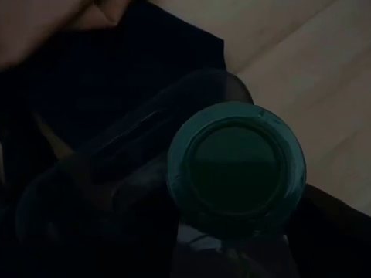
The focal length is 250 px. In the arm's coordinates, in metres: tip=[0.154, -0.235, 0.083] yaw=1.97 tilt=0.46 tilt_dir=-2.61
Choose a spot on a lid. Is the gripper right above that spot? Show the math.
Lid: pixel (235, 165)
Where the gripper would land: (227, 184)
Error right in the picture ≈ 0.002 m
Error up in the picture ≈ 0.008 m
Picture right, in the arm's axes = (cos(yaw), sin(yaw)) = (cos(1.97), sin(1.97)) = (-0.389, 0.921)
Picture up, in the arm's axes = (-sin(yaw), cos(yaw)) = (-0.921, -0.389)
Move = error right · picture right + error up · picture up = 0.002 · (-0.389, 0.921) + 0.008 · (-0.921, -0.389) = (-0.008, -0.001) m
New position = tip + move = (0.154, -0.235) + (-0.008, -0.001) = (0.146, -0.236) m
Distance to move = √((-0.008)² + (-0.001)²) = 0.008 m
Lined up (within 0.02 m)? 0.008 < 0.02, so yes
